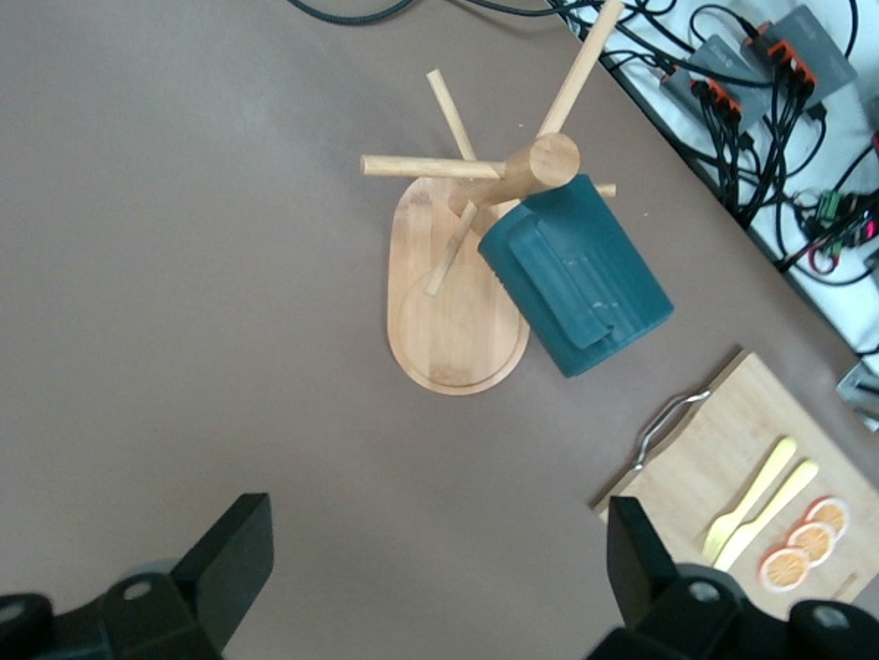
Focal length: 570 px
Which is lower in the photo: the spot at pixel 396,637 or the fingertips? The spot at pixel 396,637
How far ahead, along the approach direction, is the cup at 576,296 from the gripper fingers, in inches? Approx. 5.6 in
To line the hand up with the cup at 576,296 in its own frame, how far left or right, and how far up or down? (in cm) Right by 6.4 cm and up by 5.9 cm
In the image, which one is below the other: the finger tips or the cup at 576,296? The finger tips
